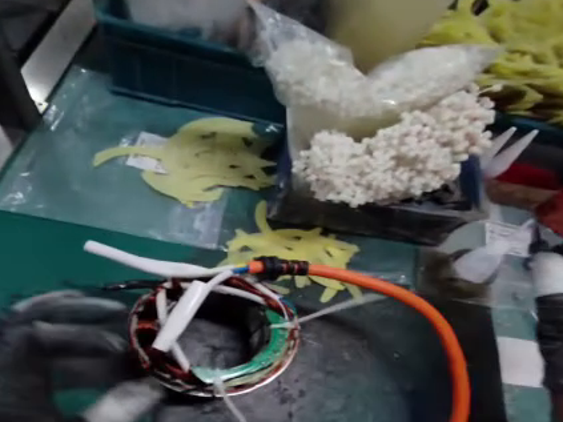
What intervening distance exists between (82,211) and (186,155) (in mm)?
134

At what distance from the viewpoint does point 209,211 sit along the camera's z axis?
1.371ft

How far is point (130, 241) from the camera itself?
376 millimetres

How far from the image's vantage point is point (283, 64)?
339 millimetres

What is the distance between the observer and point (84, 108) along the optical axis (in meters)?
0.474

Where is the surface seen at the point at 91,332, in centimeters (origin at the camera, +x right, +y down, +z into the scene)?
(-9.5, 7.7, 18.7)

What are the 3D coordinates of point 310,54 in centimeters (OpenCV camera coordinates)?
(1.7, -13.1, 33.8)

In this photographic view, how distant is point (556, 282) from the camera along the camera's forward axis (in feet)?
0.955

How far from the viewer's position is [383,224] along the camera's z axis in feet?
1.425

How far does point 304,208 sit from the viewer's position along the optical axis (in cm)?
41.6

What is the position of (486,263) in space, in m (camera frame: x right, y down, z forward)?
(0.190, 0.067, 0.408)

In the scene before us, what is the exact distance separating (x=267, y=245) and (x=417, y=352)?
0.191 metres

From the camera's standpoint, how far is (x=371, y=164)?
0.335m

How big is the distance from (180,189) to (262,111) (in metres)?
0.158

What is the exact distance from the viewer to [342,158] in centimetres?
33.1
